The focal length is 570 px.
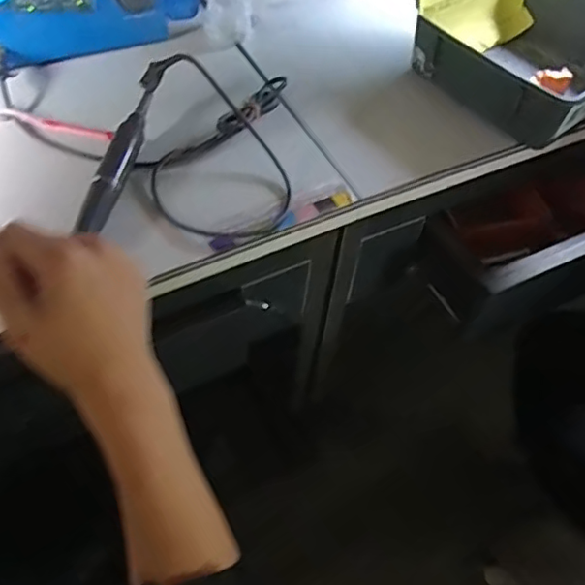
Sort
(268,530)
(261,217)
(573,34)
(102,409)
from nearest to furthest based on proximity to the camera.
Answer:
(102,409), (261,217), (573,34), (268,530)

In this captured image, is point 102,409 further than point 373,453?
No

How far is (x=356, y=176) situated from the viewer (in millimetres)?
551

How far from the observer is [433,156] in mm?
635

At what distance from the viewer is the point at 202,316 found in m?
0.521

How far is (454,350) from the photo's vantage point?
0.931 m

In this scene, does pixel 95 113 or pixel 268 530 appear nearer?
pixel 95 113

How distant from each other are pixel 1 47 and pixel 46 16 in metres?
0.053

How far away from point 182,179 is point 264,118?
0.104m

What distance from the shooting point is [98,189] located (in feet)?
1.502

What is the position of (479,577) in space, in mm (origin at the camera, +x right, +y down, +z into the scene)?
(318, 494, 1023)

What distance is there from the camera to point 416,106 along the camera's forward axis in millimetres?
601

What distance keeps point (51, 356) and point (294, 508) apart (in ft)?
2.562

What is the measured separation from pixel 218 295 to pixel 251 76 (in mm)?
222

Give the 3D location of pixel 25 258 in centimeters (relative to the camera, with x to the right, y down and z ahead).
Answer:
(-14.7, -1.9, 30.1)

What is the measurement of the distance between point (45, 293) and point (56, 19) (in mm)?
373

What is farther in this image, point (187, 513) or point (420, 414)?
point (420, 414)

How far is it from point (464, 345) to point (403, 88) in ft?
1.542

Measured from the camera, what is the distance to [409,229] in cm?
60.7

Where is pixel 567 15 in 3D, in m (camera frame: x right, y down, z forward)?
(0.273, -0.278, 0.619)

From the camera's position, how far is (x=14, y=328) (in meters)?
0.292

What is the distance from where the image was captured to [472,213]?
0.638 metres

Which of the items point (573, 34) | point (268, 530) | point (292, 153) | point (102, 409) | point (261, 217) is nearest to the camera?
point (102, 409)
